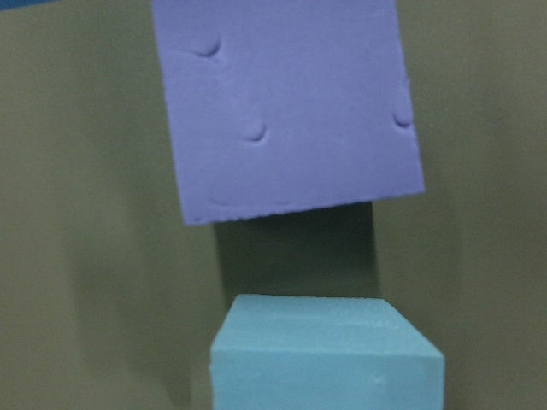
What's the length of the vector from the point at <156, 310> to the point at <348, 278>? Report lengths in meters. around 0.079m
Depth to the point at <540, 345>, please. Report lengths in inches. around 6.2in
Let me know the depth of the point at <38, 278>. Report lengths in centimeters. around 16.2cm
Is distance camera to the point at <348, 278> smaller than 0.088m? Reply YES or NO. NO
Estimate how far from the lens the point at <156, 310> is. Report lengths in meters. around 0.161m
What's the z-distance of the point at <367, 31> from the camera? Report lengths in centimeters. around 9.8cm
